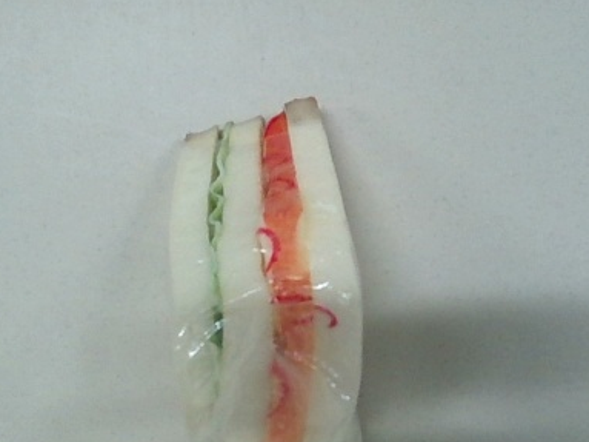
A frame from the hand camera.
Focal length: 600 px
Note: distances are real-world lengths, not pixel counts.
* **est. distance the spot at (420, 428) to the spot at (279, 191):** 10.4 cm
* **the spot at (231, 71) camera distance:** 21.1 cm
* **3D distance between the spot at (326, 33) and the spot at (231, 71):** 3.5 cm
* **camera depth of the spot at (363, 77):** 21.0 cm
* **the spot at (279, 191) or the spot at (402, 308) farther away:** the spot at (402, 308)
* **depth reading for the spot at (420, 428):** 20.9 cm
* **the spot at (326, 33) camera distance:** 21.0 cm
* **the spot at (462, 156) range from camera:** 20.9 cm
